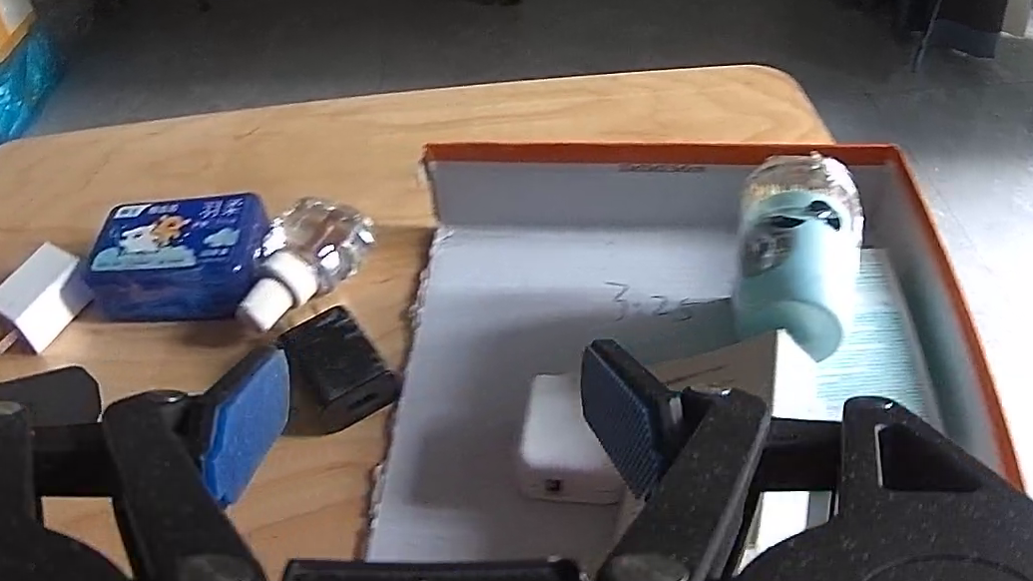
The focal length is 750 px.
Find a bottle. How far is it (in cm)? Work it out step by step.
Location: (313, 244)
Opposite edges: (239, 305), (357, 211)
Span in the image = √((357 − 239)² + (305 − 211)²) = 151 px
Real span ≈ 7.1 cm
Distance from the camera = focal length × real span ÷ span in the image = 750 × 7.1 ÷ 151 = 35.3 cm
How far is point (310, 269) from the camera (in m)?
0.335
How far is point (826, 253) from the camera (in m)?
0.230
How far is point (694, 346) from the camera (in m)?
0.293
